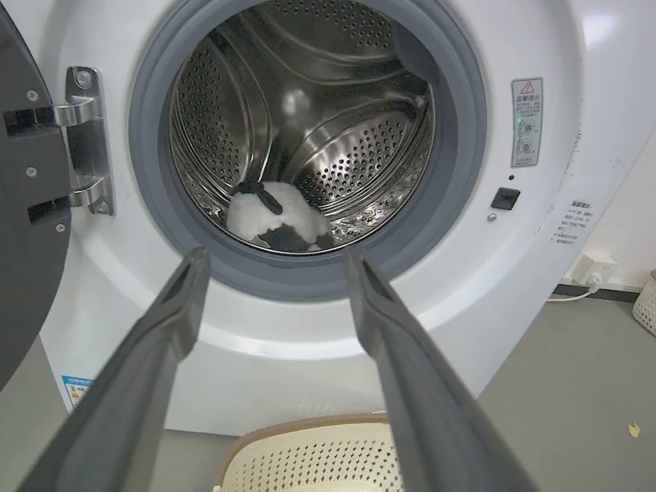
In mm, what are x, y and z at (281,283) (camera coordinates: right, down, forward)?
(-58, 47, 400)

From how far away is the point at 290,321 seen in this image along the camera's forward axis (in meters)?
0.43

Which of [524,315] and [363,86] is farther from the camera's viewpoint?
[363,86]

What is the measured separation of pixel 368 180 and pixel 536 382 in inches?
23.96

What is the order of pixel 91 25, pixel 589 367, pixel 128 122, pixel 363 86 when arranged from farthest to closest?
pixel 589 367 > pixel 363 86 > pixel 128 122 > pixel 91 25

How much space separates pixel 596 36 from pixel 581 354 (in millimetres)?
927

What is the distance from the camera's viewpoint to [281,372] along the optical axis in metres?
0.45

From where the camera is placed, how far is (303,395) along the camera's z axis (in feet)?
1.56

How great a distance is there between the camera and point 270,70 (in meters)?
0.62

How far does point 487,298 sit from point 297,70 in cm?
51.3

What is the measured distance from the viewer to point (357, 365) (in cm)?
44.9

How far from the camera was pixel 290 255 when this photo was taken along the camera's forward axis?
470 mm

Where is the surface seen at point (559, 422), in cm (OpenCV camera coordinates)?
(47.6, 36.7, 74.5)

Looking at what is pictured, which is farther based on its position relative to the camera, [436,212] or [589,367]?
[589,367]

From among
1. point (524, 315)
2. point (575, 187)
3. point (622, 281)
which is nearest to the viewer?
point (575, 187)

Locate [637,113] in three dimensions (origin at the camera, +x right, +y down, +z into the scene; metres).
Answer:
(0.267, -0.115, 0.308)

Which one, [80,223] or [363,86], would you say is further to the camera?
[363,86]

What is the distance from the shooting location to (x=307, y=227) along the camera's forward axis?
525 millimetres

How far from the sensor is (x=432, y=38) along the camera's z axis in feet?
0.90

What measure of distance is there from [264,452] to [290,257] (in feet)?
0.85

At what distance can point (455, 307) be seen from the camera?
1.366ft

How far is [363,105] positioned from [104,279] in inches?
22.39

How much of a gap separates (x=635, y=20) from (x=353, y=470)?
24.30 inches
